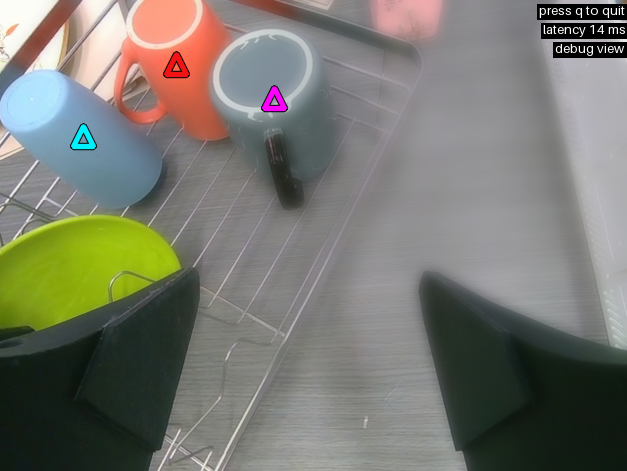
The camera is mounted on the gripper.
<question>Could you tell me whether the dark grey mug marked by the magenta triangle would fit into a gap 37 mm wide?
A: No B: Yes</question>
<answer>A: No</answer>
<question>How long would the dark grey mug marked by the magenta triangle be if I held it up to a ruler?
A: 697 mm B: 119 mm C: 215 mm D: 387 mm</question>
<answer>B: 119 mm</answer>
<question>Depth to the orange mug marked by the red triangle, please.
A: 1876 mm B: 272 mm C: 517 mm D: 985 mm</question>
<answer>B: 272 mm</answer>
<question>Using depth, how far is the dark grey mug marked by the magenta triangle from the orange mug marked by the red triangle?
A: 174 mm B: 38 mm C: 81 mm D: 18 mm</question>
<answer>C: 81 mm</answer>
